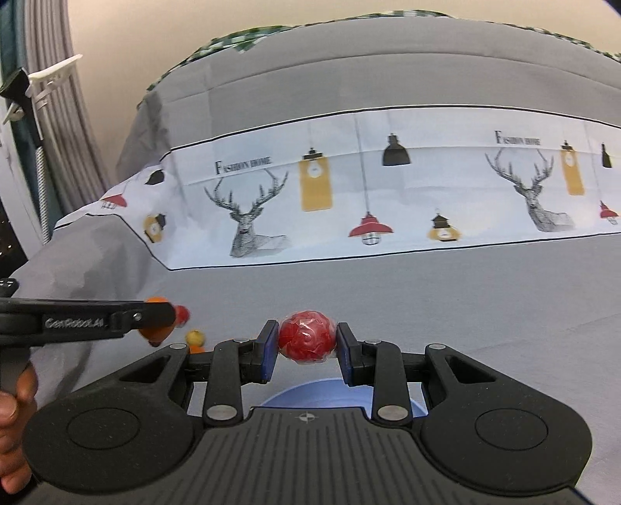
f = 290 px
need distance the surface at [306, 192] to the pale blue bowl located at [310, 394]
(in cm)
40.5
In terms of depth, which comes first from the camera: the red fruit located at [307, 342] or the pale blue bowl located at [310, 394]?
red fruit
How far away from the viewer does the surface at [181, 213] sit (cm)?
63.9
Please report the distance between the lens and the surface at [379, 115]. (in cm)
52.2
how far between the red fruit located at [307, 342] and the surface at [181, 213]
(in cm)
60.5
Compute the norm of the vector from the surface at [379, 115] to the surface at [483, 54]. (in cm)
30.8
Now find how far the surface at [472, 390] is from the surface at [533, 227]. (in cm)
56.4
